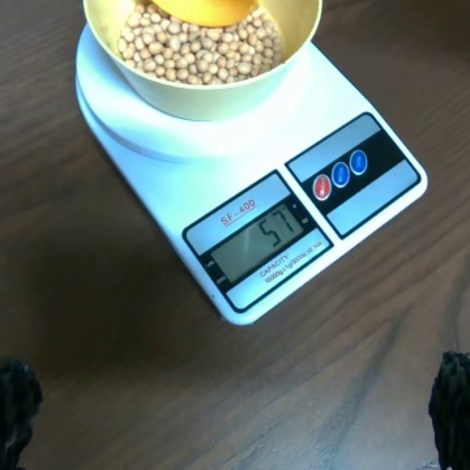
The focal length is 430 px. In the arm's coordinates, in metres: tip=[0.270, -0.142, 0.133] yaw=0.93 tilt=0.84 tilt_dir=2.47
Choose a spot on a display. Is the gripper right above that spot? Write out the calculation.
Display: pixel (270, 233)
Where the gripper would land: (224, 397)
Gap right in the picture ≈ 0.024 m
Gap up in the picture ≈ 0.087 m
Picture right, in the arm's axes = (cos(yaw), sin(yaw)) = (cos(0.93), sin(0.93)) = (0.598, 0.802)
Picture up, in the arm's axes = (-sin(yaw), cos(yaw)) = (-0.802, 0.598)
Move = gap right × picture right + gap up × picture up = 0.024 × (0.598, 0.802) + 0.087 × (-0.802, 0.598) = (-0.055, 0.071) m
Target = tip + move = (0.270, -0.142) + (-0.055, 0.071) = (0.215, -0.071) m
Length of the move = √((-0.055)² + 0.071²) = 0.090 m
Lined up (within 0.02 m)? 0.090 ≥ 0.02, so no
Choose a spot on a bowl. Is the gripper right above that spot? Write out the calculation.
Bowl: pixel (189, 102)
Where the gripper would land: (224, 397)
Gap right in the picture ≈ -0.021 m
Gap up in the picture ≈ 0.133 m
Picture right, in the arm's axes = (cos(yaw), sin(yaw)) = (cos(0.93), sin(0.93)) = (0.598, 0.802)
Picture up, in the arm's axes = (-sin(yaw), cos(yaw)) = (-0.802, 0.598)
Move = gap right × picture right + gap up × picture up = -0.021 × (0.598, 0.802) + 0.133 × (-0.802, 0.598) = (-0.119, 0.063) m
Target = tip + move = (0.270, -0.142) + (-0.119, 0.063) = (0.151, -0.079) m
Length of the move = √((-0.119)² + 0.063²) = 0.135 m
Lined up (within 0.02 m)? 0.135 ≥ 0.02, so no
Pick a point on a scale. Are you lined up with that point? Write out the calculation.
Scale: pixel (268, 187)
Where the gripper would land: (224, 397)
Gap right in the picture ≈ 0.023 m
Gap up in the picture ≈ 0.113 m
Picture right, in the arm's axes = (cos(yaw), sin(yaw)) = (cos(0.93), sin(0.93)) = (0.598, 0.802)
Picture up, in the arm's axes = (-sin(yaw), cos(yaw)) = (-0.802, 0.598)
Move = gap right × picture right + gap up × picture up = 0.023 × (0.598, 0.802) + 0.113 × (-0.802, 0.598) = (-0.077, 0.086) m
Target = tip + move = (0.270, -0.142) + (-0.077, 0.086) = (0.193, -0.056) m
Length of the move = √((-0.077)² + 0.086²) = 0.115 m
Lined up (within 0.02 m)? 0.115 ≥ 0.02, so no
